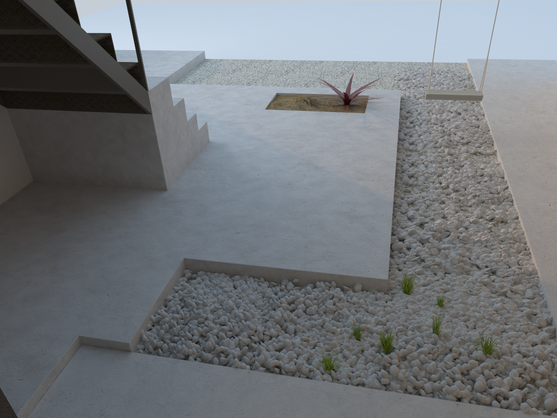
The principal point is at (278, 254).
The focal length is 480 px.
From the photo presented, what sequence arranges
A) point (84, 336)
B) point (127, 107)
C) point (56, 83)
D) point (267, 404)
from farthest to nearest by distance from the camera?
point (127, 107) > point (56, 83) > point (84, 336) > point (267, 404)

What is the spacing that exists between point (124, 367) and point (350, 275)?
126 cm

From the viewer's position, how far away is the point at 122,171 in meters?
3.56

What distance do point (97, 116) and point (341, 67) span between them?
4113mm

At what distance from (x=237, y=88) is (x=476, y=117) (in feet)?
8.58

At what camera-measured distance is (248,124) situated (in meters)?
4.61

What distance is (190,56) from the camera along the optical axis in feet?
22.5

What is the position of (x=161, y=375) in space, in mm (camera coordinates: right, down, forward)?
(-539, 561, 2220)

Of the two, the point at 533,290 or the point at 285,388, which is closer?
the point at 285,388

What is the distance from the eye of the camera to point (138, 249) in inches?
117

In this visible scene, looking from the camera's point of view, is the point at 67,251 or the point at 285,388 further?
the point at 67,251

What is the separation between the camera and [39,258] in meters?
2.93

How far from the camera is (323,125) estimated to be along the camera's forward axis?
4.50 m

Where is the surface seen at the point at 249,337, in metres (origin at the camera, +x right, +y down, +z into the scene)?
(-0.15, 0.42, 2.42)

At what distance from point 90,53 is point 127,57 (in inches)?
196

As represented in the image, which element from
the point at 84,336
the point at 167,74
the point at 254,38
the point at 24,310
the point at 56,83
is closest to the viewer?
the point at 84,336

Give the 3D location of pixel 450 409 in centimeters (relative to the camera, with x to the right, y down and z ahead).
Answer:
(72, 65, 201)

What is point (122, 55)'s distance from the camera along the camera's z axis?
280 inches

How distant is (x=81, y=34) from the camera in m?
2.43

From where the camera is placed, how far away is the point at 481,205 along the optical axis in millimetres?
3435

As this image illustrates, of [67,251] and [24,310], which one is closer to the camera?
[24,310]

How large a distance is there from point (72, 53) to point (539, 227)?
296 centimetres

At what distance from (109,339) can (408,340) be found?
147 cm
